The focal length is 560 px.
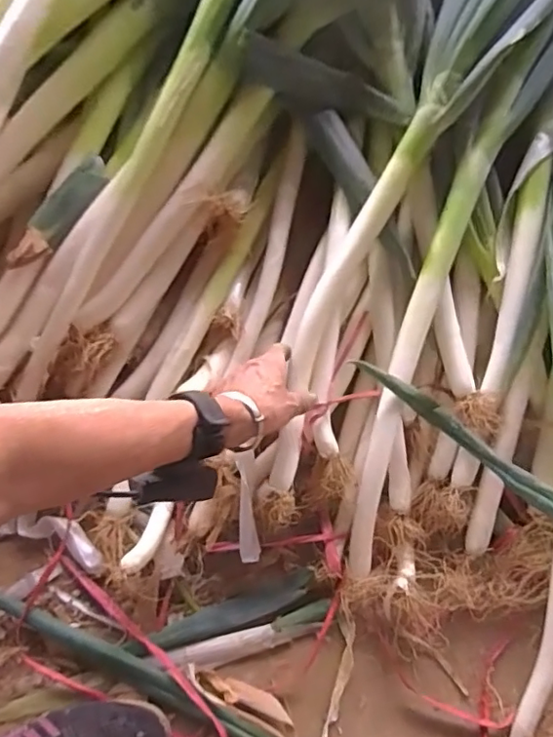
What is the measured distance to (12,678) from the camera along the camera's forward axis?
535 millimetres

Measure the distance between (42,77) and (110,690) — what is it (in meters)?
0.607

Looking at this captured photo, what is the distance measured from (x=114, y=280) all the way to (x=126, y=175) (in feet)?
0.316

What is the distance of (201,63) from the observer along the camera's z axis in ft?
2.061

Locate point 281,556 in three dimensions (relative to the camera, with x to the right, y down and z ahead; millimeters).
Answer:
(5, 211, 581)

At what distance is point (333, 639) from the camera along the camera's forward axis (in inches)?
21.86

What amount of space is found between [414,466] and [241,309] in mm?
259

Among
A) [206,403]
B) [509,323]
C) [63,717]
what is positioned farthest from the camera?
[509,323]

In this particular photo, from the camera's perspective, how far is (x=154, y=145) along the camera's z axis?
2.071 ft

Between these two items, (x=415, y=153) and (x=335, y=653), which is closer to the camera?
(x=335, y=653)

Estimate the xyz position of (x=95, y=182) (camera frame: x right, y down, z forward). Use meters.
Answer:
(-0.184, -0.167, 0.642)

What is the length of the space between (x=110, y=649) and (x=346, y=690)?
262 mm

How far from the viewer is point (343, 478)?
0.581 metres

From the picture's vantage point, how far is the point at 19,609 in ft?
1.806

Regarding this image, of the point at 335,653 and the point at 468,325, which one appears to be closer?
the point at 335,653

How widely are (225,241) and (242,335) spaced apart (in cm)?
9.7

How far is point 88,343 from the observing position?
61.6 centimetres

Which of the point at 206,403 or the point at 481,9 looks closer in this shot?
the point at 206,403

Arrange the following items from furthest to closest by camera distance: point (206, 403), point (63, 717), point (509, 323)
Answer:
point (509, 323), point (63, 717), point (206, 403)

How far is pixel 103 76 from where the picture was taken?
66.6 cm

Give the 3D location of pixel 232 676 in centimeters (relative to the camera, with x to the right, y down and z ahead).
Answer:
(-4.9, 33.6, 53.7)

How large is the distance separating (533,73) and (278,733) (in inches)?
26.50

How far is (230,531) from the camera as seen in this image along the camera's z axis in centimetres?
56.1
